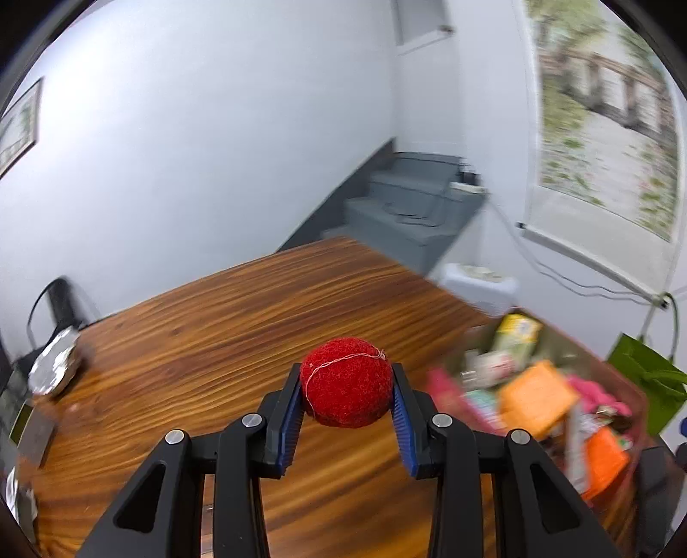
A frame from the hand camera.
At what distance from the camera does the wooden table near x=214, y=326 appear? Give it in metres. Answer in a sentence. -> In camera coordinates, the wooden table near x=214, y=326 has a depth of 0.429 m.
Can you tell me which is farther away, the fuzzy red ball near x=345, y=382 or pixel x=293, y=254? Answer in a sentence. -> Between the fuzzy red ball near x=345, y=382 and pixel x=293, y=254, the one lying at greater depth is pixel x=293, y=254.
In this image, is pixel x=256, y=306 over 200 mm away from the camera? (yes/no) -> yes
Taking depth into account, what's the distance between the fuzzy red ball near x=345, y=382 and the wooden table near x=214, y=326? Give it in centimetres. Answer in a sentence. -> The actual distance between the fuzzy red ball near x=345, y=382 and the wooden table near x=214, y=326 is close to 40.8 cm.
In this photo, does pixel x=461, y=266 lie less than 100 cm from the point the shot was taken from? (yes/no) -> yes
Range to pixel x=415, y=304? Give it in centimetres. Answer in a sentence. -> The camera sees pixel x=415, y=304 at a depth of 44.0 cm.
